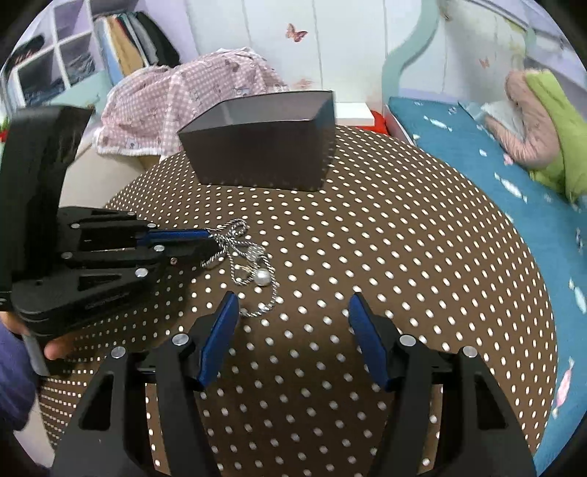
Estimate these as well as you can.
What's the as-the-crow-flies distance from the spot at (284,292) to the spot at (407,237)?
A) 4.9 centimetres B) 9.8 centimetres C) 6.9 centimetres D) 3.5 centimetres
B) 9.8 centimetres
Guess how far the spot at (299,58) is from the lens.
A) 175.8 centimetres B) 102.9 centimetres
B) 102.9 centimetres
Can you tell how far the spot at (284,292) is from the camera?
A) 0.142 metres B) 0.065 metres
A) 0.142 metres
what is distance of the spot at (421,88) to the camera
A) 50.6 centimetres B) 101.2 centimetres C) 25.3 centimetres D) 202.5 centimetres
B) 101.2 centimetres
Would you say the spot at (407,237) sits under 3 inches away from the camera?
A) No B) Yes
A) No
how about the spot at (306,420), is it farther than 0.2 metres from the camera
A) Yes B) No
B) No
